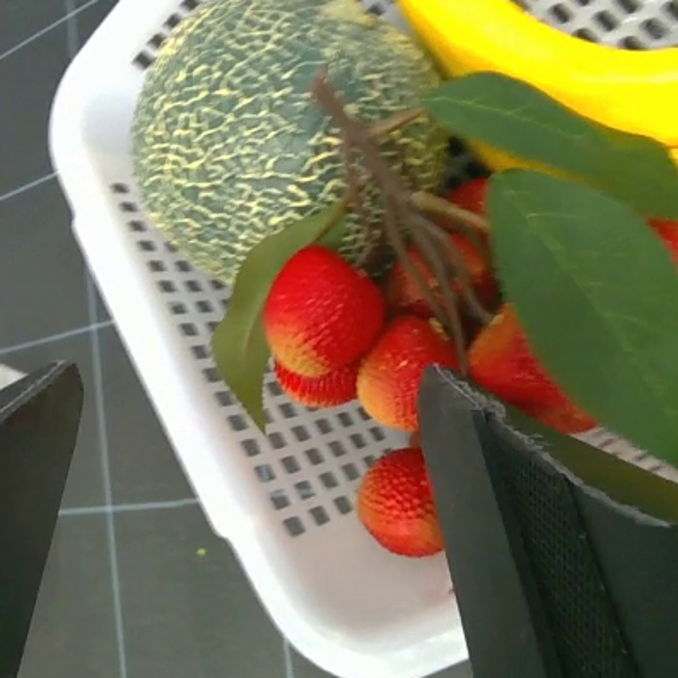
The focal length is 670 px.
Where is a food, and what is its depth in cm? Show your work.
Position in the image: (395, 502)
Endpoints: (383, 456), (407, 556)
Apparent size = √((407 − 383)² + (556 − 456)²) = 103 px
Real size ≈ 3.3 cm
Depth = focal length × real size / apparent size = 670 × 3.3 / 103 = 21.5 cm
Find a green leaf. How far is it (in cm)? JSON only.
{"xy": [489, 106], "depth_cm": 20.0}
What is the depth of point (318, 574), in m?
0.210
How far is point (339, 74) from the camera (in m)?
0.201
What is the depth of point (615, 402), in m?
0.158
